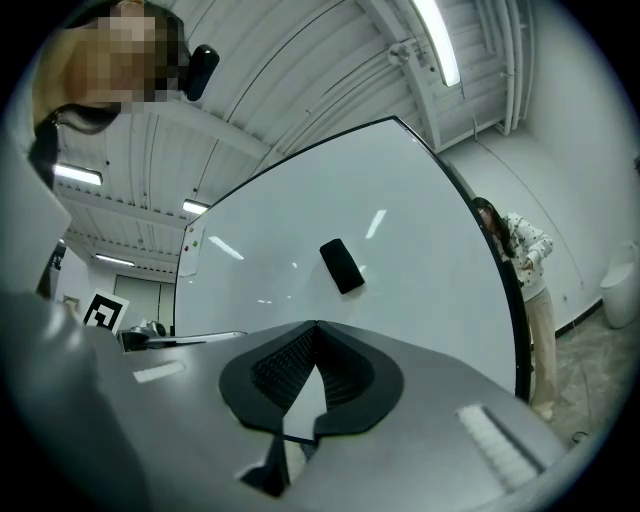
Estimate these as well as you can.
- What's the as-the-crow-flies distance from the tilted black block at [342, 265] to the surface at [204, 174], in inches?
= 87.1
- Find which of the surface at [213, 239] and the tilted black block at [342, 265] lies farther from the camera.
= surface at [213, 239]
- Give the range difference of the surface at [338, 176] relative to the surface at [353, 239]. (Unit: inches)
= 2.5
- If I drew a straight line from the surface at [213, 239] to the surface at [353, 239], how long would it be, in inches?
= 21.2
